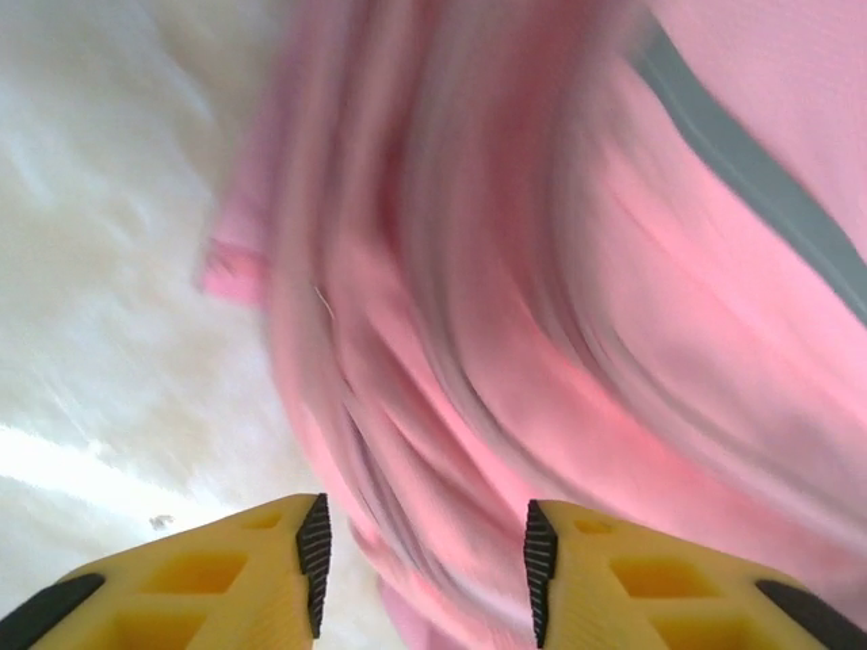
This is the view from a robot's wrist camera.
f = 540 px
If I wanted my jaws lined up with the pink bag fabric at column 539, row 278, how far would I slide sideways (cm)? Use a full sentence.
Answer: The off-center distance of the pink bag fabric at column 539, row 278 from the gripper centerline is 3.8 cm right.
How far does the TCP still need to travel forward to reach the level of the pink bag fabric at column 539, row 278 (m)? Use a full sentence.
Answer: Along where the gripper points, the separation between its tips and the pink bag fabric at column 539, row 278 is 0.105 m.
